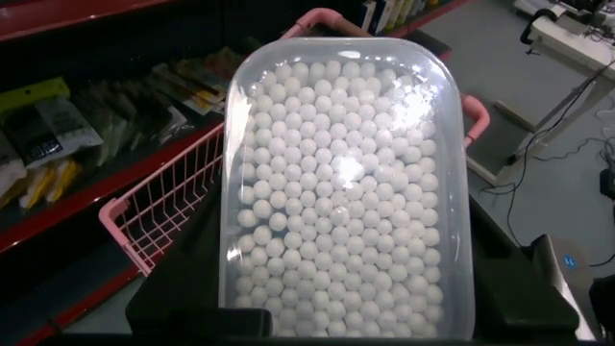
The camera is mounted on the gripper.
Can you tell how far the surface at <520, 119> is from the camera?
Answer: approximately 197.4 cm
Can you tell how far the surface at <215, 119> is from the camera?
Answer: approximately 94.9 cm
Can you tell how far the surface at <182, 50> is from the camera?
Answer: approximately 103.8 cm
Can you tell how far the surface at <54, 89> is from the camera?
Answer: approximately 76.3 cm
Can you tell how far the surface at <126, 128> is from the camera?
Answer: approximately 81.9 cm
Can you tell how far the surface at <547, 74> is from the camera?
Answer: approximately 251.9 cm
